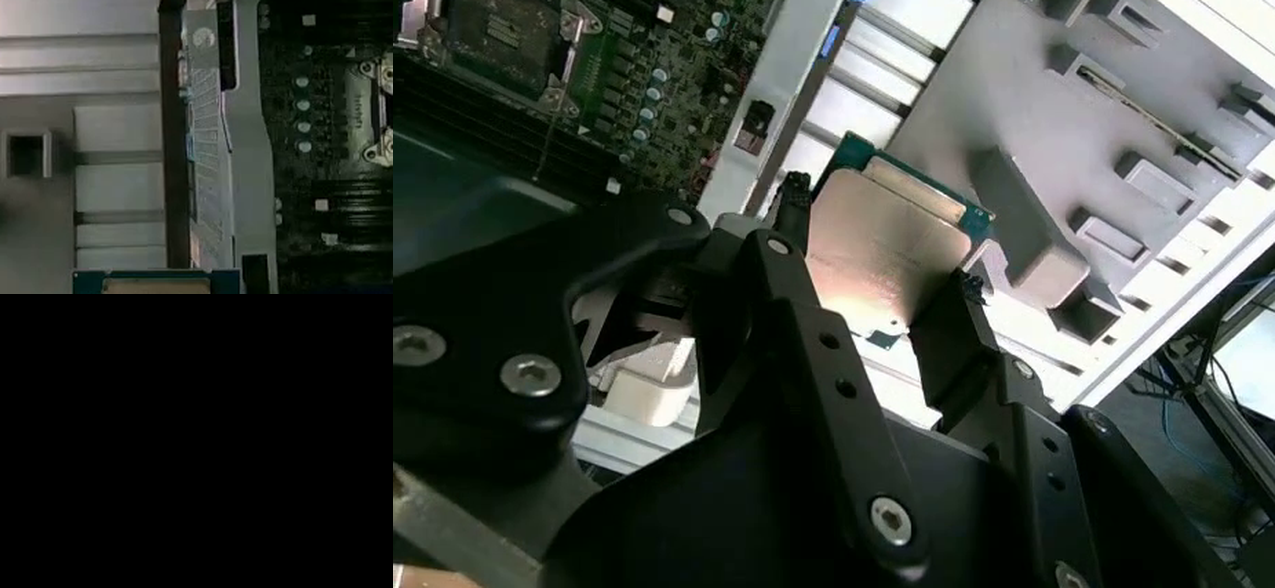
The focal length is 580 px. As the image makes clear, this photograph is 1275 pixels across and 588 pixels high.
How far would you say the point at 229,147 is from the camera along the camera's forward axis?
0.747 feet

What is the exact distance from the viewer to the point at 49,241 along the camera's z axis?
37.9 centimetres

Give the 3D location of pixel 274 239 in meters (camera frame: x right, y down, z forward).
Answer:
(0.029, 0.035, 0.228)

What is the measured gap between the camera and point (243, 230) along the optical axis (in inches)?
8.93

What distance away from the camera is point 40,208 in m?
0.378

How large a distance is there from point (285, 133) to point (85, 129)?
0.131m

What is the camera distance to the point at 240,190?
22.6cm

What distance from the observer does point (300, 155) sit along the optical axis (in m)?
0.383

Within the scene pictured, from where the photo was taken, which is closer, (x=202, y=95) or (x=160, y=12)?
(x=202, y=95)

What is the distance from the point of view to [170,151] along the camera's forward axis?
0.375m

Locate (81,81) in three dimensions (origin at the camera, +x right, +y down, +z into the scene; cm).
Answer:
(-7.8, -4.5, 38.5)

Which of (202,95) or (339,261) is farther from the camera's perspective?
(339,261)

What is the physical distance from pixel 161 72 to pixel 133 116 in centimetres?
3.8

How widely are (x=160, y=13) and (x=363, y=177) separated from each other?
167mm

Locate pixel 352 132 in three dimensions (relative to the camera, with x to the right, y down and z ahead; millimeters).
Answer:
(99, -10, 387)

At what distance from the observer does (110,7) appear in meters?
0.387

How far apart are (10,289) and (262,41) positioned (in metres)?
0.231

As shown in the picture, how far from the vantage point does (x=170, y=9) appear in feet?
1.213

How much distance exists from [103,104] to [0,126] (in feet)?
0.229

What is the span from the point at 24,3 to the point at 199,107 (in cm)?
15.5
